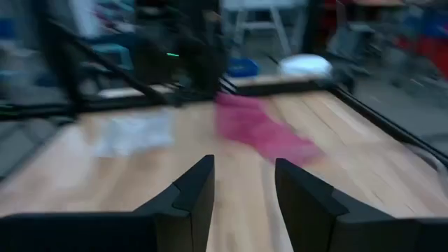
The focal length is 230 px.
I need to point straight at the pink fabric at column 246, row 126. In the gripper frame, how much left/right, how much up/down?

3.4 cm to the right; 11.1 cm down

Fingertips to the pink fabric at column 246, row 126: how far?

Approx. 37.3 cm

